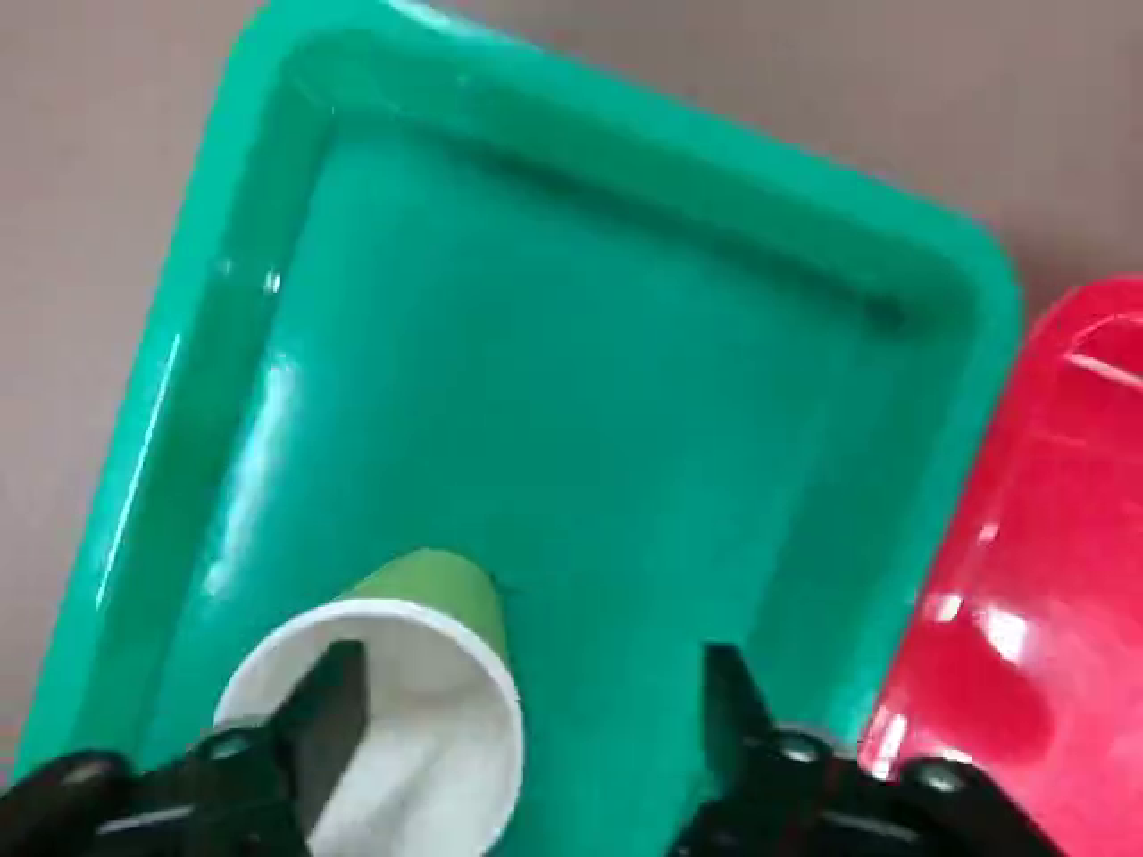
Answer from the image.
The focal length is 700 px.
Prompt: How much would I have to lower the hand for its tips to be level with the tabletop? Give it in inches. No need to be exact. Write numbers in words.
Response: Four inches.

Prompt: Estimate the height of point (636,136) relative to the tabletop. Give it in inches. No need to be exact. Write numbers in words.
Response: One inch.

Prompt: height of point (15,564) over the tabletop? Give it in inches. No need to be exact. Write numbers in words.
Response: Zero inches.

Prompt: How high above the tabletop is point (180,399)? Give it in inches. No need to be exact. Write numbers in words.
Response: One inch.

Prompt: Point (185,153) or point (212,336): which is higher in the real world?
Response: Point (212,336).

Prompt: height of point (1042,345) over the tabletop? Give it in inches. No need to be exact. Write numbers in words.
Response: One inch.

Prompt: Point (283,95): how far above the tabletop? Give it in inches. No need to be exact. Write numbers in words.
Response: One inch.

